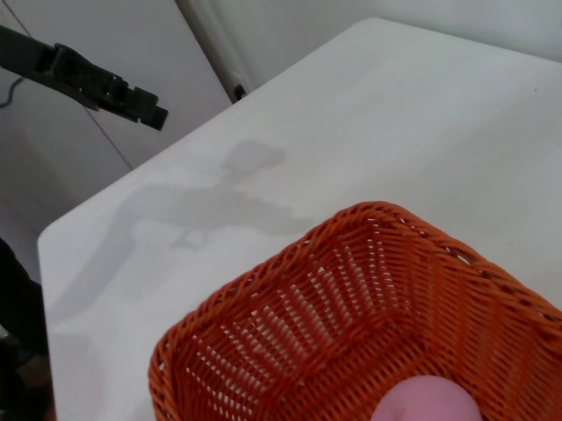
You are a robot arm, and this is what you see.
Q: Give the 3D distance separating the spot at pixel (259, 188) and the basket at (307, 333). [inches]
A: 10.9 in.
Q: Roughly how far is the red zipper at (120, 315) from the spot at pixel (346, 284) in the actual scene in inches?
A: No red zipper in this image.
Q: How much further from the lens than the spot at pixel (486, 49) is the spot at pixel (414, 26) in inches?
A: 4.7 in.
